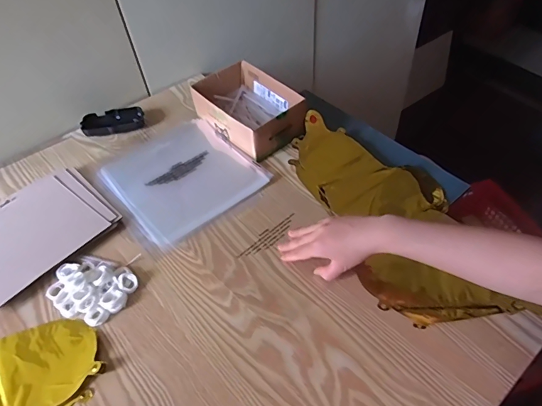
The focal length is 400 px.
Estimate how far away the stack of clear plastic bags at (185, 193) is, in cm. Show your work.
Opposite edges: (99, 174), (271, 176)
Actual size ≈ 28.7 cm
Size in pixels = √((271 − 99)² + (176 − 174)²) = 172 px
Depth = focal length × actual size ÷ size in pixels = 400 × 28.7 ÷ 172 = 66.7 cm
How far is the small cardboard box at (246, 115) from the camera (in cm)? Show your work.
Opposite edges: (204, 77), (292, 140)
Actual size ≈ 19.4 cm
Size in pixels = √((292 − 204)² + (140 − 77)²) = 108 px
Depth = focal length × actual size ÷ size in pixels = 400 × 19.4 ÷ 108 = 71.9 cm
